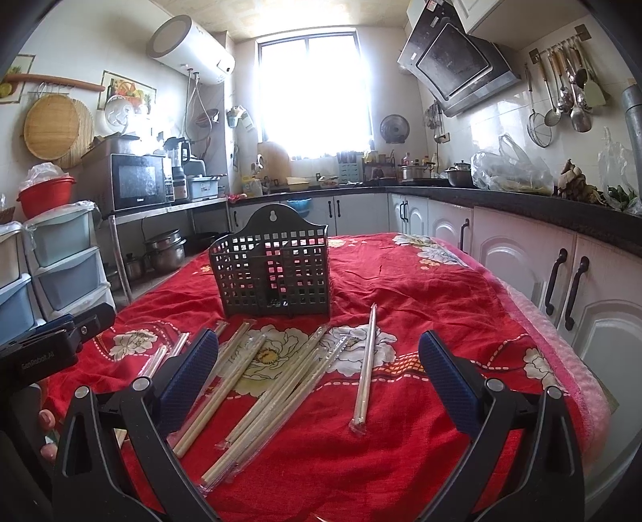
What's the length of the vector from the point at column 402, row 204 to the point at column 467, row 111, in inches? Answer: Approx. 34.7 inches.
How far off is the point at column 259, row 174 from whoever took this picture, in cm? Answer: Approx. 222.0 centimeters.
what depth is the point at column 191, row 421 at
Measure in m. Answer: Approx. 0.169 meters.
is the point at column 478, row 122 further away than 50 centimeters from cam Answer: Yes.
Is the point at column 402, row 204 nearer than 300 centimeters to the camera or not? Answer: Yes.
